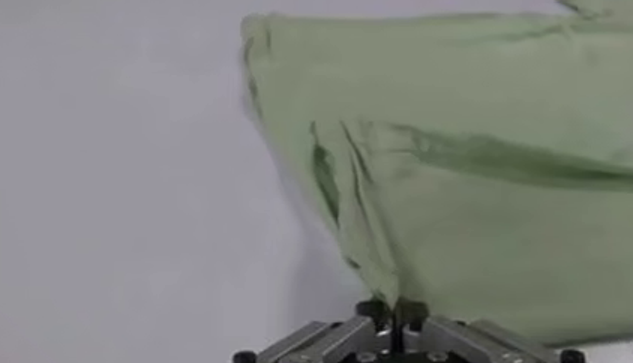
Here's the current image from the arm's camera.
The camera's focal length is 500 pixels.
Measured from the camera, the closer of the point at (x=129, y=135) and the point at (x=62, y=345) is the point at (x=62, y=345).
Between the point at (x=335, y=221) and the point at (x=299, y=3), the greater distance from the camera belongs to the point at (x=299, y=3).
From the point at (x=255, y=320) to the point at (x=62, y=345) it is 8 cm.
Along the camera's viewing axis, the point at (x=453, y=299) is 25 cm out.
The 3D distance between the point at (x=453, y=299) and the point at (x=335, y=221) comes to 7 cm.
The z-distance from the camera to the point at (x=30, y=42) is 37 cm.
